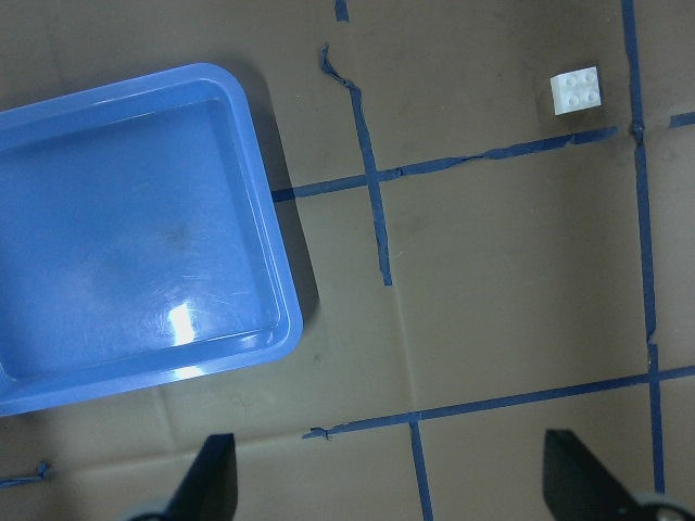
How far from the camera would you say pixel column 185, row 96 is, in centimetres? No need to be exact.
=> ~43 centimeters
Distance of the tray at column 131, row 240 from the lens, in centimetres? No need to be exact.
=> ~47 centimeters
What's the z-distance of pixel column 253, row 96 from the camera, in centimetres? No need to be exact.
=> ~44 centimeters
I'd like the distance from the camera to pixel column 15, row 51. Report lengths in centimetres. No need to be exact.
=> ~44 centimeters
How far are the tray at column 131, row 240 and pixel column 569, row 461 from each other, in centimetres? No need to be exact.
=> ~44 centimeters
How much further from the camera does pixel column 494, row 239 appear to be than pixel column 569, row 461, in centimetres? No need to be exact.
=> ~34 centimeters
